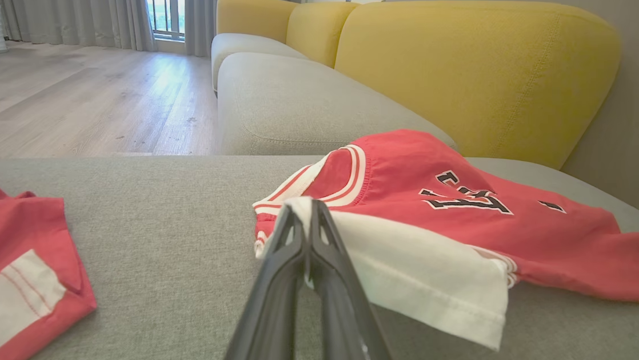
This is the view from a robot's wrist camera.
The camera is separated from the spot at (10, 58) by 190.5 centimetres.
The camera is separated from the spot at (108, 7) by 263.5 centimetres.
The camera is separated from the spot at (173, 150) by 110.2 centimetres.
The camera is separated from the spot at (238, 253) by 19.9 centimetres.
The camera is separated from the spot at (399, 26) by 103.9 centimetres.
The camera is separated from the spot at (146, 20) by 278.5 centimetres.
